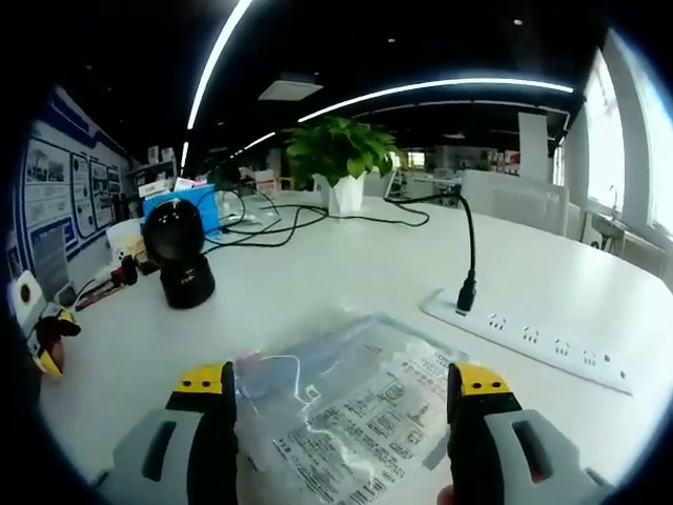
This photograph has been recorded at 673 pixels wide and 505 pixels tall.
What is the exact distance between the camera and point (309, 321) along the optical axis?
0.220m

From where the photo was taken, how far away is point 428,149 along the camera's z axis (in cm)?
473.8

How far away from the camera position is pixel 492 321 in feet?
0.641

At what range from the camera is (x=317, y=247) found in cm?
41.6

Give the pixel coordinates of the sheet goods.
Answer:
[353, 405]

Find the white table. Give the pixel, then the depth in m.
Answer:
[315, 263], 0.350 m

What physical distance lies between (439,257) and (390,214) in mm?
331

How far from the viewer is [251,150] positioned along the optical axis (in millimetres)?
5306

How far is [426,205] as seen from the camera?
778 millimetres

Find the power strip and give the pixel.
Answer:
[526, 339]

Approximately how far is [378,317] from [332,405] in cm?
11.0

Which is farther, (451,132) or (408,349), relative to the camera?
(451,132)

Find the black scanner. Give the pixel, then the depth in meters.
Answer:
(179, 253), 0.220 meters

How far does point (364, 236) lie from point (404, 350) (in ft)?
1.080

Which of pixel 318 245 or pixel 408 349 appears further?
pixel 318 245

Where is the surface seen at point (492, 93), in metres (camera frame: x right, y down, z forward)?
(2.667, -3.114, 2.627)

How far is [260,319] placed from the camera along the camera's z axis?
0.730 feet

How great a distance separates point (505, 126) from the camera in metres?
3.434

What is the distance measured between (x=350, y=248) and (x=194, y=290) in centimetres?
27.1

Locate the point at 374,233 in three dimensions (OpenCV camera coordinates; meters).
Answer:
(0.055, -0.058, 0.486)

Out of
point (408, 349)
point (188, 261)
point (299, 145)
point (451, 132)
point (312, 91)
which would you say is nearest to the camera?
point (408, 349)
